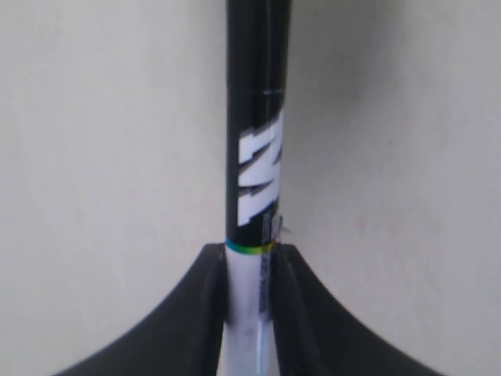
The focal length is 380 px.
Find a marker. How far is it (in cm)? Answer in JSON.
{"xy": [256, 23], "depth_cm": 7.8}
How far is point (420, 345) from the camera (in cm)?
15.3
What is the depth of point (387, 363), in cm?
6.2
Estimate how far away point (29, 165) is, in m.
0.15
